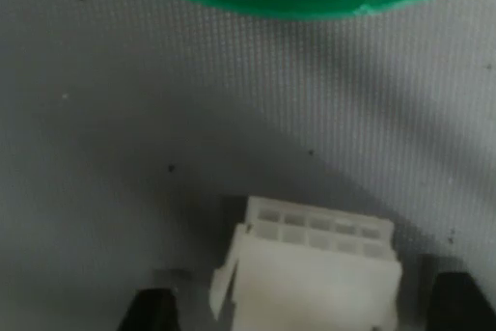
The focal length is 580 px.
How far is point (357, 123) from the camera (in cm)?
9.1
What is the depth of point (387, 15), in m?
0.083
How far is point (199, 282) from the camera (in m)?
0.107
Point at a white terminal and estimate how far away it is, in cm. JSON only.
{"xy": [317, 268], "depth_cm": 9.0}
